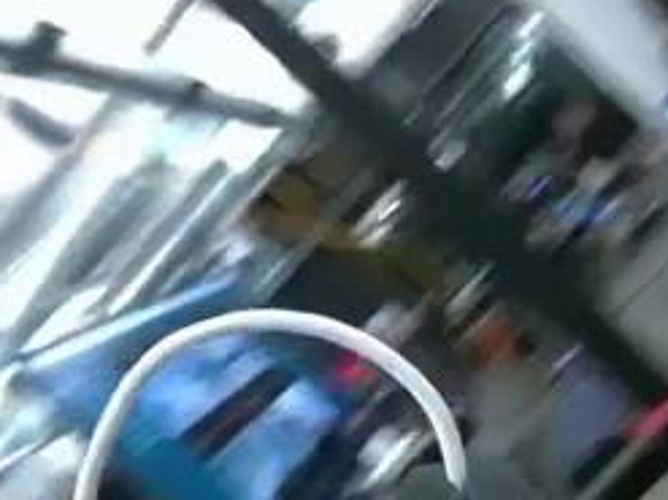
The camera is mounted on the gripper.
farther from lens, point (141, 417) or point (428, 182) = point (141, 417)
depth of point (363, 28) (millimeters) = 4392
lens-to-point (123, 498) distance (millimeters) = 1090
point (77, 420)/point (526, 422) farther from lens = point (526, 422)
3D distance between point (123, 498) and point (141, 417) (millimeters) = 109
